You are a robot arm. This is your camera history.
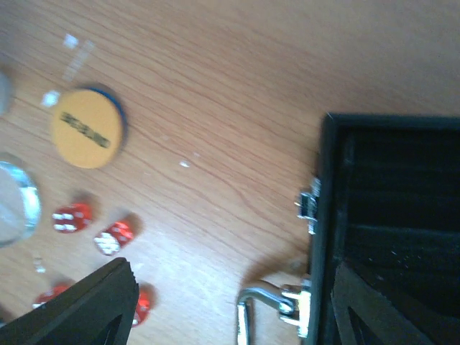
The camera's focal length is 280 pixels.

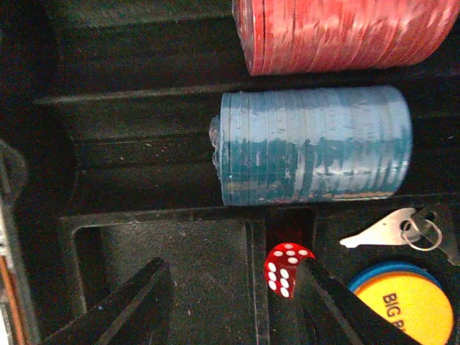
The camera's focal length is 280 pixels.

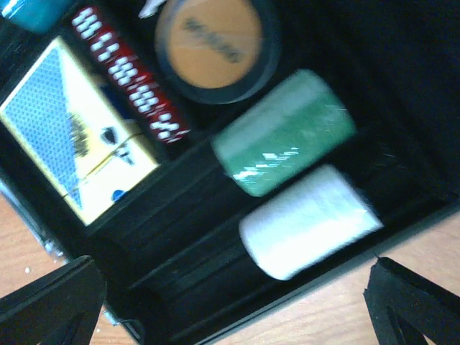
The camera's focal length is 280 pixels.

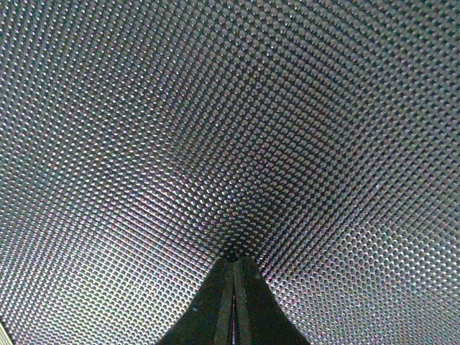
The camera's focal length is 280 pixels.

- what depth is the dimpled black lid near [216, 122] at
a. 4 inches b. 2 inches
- a
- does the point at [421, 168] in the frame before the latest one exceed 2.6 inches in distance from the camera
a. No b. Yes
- b
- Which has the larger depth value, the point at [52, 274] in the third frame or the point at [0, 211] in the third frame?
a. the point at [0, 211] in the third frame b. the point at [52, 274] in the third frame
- a
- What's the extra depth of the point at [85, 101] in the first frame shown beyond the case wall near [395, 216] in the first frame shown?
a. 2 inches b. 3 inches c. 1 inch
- c
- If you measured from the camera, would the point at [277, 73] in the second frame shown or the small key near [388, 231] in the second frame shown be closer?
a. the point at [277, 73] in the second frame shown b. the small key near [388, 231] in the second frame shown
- a
